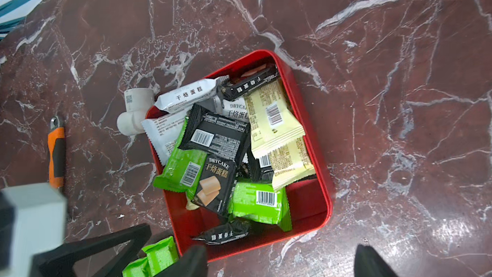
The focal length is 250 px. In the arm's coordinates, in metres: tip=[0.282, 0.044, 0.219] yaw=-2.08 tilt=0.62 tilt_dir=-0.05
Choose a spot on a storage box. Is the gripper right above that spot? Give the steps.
Storage box: pixel (310, 193)
Where the gripper would land: (328, 186)
Gap right in the picture: about -0.027 m
Gap up in the picture: about -0.017 m
Picture right, in the arm's axes = (cos(yaw), sin(yaw)) = (cos(-2.08), sin(-2.08)) = (-0.487, -0.873)
Picture up, in the arm's axes = (-sin(yaw), cos(yaw)) = (0.873, -0.487)
Move = gap right * picture right + gap up * picture up = -0.027 * (-0.487, -0.873) + (-0.017) * (0.873, -0.487) = (-0.002, 0.032) m
Target = tip + move = (0.282, 0.044) + (-0.002, 0.032) = (0.280, 0.076) m
Distance to move = sqrt((-0.002)^2 + 0.032^2) = 0.032 m
Lined up (within 0.02 m)? 0.032 >= 0.02, so no
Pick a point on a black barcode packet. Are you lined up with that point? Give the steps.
Black barcode packet: pixel (215, 133)
Where the gripper would land: (328, 186)
Gap right in the picture: about -0.128 m
Gap up in the picture: about 0.049 m
Picture right, in the arm's axes = (cos(yaw), sin(yaw)) = (cos(-2.08), sin(-2.08)) = (-0.487, -0.873)
Picture up, in the arm's axes = (-sin(yaw), cos(yaw)) = (0.873, -0.487)
Move = gap right * picture right + gap up * picture up = -0.128 * (-0.487, -0.873) + 0.049 * (0.873, -0.487) = (0.105, 0.088) m
Target = tip + move = (0.282, 0.044) + (0.105, 0.088) = (0.387, 0.132) m
Distance to move = sqrt(0.105^2 + 0.088^2) = 0.137 m
Lined up (within 0.02 m)? 0.137 >= 0.02, so no
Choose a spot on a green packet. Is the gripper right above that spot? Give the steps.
Green packet: pixel (259, 204)
Where the gripper would land: (328, 186)
Gap right in the picture: about -0.080 m
Gap up in the picture: about -0.025 m
Picture right, in the arm's axes = (cos(yaw), sin(yaw)) = (cos(-2.08), sin(-2.08)) = (-0.487, -0.873)
Picture up, in the arm's axes = (-sin(yaw), cos(yaw)) = (0.873, -0.487)
Move = gap right * picture right + gap up * picture up = -0.080 * (-0.487, -0.873) + (-0.025) * (0.873, -0.487) = (0.017, 0.082) m
Target = tip + move = (0.282, 0.044) + (0.017, 0.082) = (0.299, 0.126) m
Distance to move = sqrt(0.017^2 + 0.082^2) = 0.084 m
Lined up (within 0.02 m)? 0.084 >= 0.02, so no
